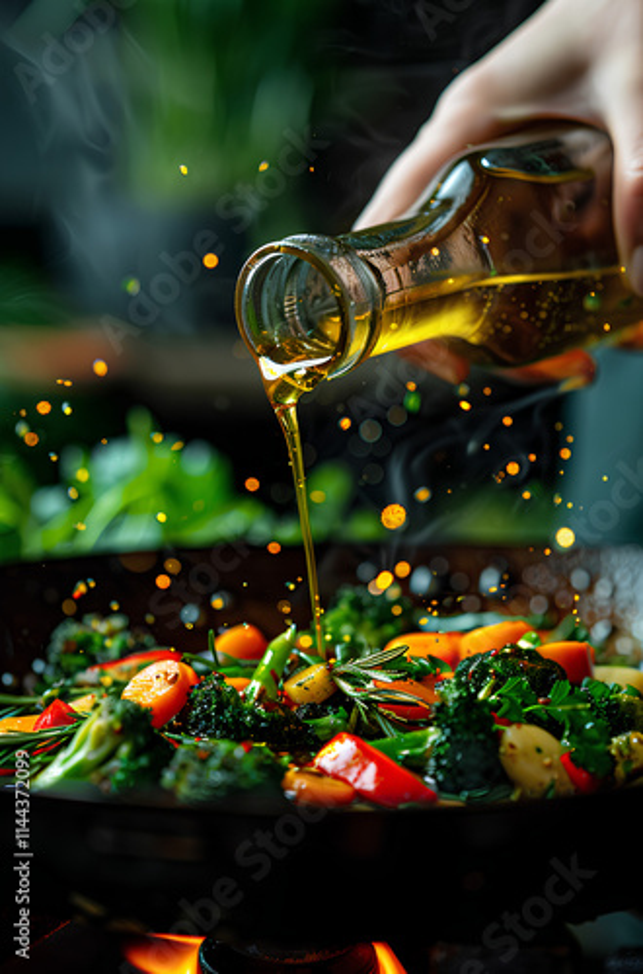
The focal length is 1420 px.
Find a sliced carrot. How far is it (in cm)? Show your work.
Position in the image: (162, 688)
Edge pixels: (133, 702), (193, 671)
Size in pixels = sqrt((193 - 133)^2 + (702 - 671)^2) = 68 px
Real size: about 2.2 cm
Depth = focal length * real size / size in pixels = 1420 * 2.2 / 68 = 45.9 cm
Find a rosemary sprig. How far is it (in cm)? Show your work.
Position in the image: (380, 696)
Edge pixels: (343, 692), (435, 671)
Size in pixels = sqrt((435 - 343)^2 + (692 - 671)^2) = 94 px
Real size: about 3.2 cm
Depth = focal length * real size / size in pixels = 1420 * 3.2 / 94 = 48.3 cm
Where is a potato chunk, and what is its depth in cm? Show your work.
Position in the image: (534, 762)
Edge pixels: (509, 727), (558, 793)
Size in pixels = sqrt((558 - 509)^2 + (793 - 727)^2) = 82 px
Real size: about 2.3 cm
Depth = focal length * real size / size in pixels = 1420 * 2.3 / 82 = 39.8 cm
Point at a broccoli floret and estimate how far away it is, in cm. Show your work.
Position in the image: (242, 719)
Edge pixels: (186, 704), (318, 739)
Size in pixels = sqrt((318 - 186)^2 + (739 - 704)^2) = 137 px
Real size: about 4.3 cm
Depth = focal length * real size / size in pixels = 1420 * 4.3 / 137 = 44.6 cm
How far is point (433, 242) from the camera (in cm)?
49.6
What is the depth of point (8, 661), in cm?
56.2
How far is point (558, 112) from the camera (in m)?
0.565
